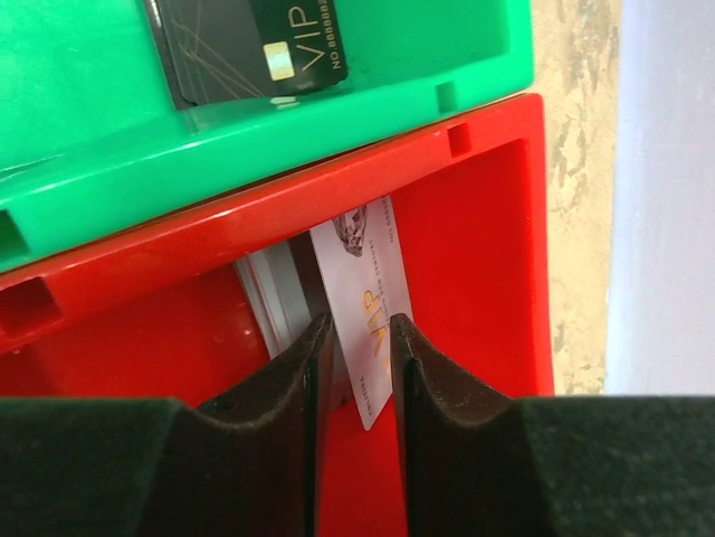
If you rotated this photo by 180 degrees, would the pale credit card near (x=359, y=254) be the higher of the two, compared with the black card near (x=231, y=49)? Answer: Yes.
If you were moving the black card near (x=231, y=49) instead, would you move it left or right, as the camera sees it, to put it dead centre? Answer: Right.
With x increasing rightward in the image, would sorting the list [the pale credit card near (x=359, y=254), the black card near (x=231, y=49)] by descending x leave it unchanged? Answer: Yes.
